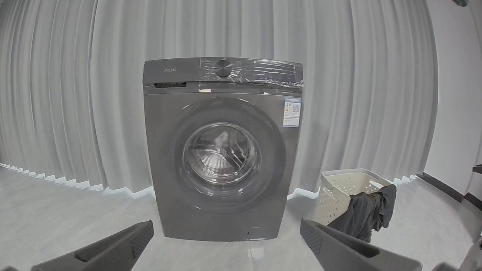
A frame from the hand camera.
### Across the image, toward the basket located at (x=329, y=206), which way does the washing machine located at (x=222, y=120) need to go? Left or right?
Right

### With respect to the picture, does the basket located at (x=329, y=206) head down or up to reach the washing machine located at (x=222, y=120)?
Up

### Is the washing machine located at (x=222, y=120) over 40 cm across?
Yes

